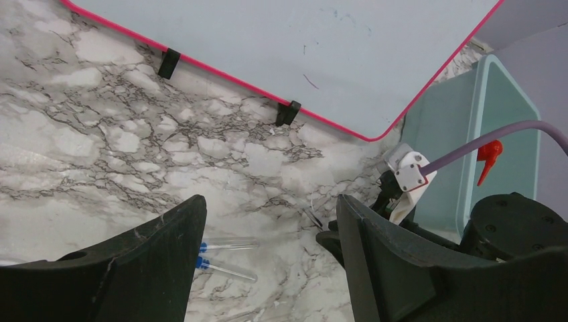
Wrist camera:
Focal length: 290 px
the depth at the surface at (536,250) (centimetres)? 19.2 cm
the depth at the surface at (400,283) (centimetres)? 7.2 cm
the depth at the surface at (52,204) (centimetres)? 25.9 cm
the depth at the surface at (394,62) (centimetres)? 35.9 cm
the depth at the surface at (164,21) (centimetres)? 28.0 cm
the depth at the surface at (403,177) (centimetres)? 24.1 cm
